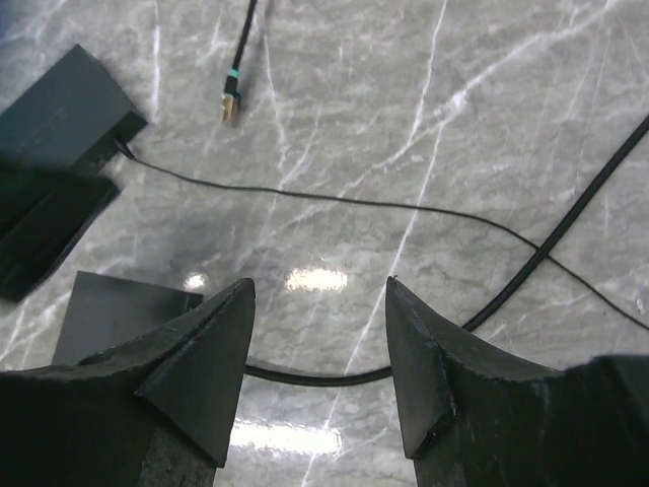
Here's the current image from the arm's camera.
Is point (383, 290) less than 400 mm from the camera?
yes
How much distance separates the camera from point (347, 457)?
about 270 mm
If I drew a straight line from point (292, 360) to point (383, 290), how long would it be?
about 84 mm
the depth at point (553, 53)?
about 296 mm
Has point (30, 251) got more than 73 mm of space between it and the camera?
yes
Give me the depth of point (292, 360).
about 290 mm
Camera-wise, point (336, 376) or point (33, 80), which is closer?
point (336, 376)
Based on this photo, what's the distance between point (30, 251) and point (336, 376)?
about 196 mm
